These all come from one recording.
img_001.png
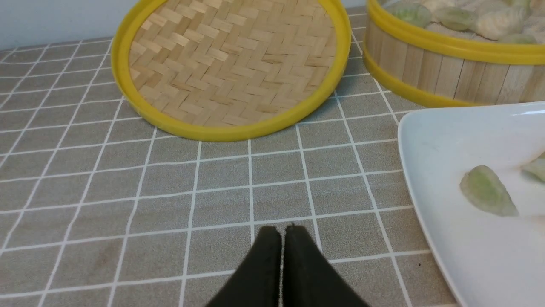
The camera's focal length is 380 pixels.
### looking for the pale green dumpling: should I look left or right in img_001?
right

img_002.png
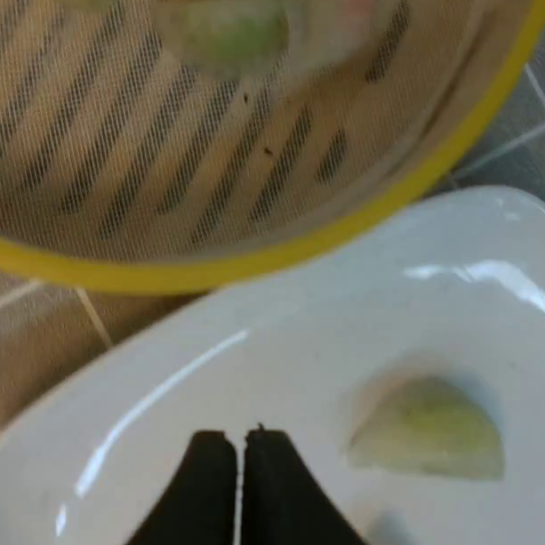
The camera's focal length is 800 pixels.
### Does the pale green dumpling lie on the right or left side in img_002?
right

